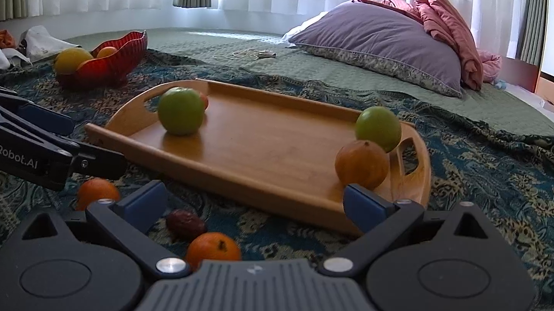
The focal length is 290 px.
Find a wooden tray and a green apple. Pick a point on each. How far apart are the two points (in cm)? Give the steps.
Wooden tray: at (264, 151), depth ≈ 31.2 cm
Green apple: at (181, 106), depth ≈ 30.9 cm
Offset in the image plane ≈ 10.4 cm
Depth offset = 31.2 − 30.9 = 0.3 cm
Distance = √(offset in the image plane² + depth offset²) = √(10.4² + 0.3²) = 10.4 cm
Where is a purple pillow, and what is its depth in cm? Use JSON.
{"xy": [375, 38], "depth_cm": 88.9}
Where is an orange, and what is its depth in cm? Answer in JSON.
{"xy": [213, 244], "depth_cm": 15.8}
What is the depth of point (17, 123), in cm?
11.9
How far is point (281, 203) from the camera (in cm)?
21.4
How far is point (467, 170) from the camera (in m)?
0.292
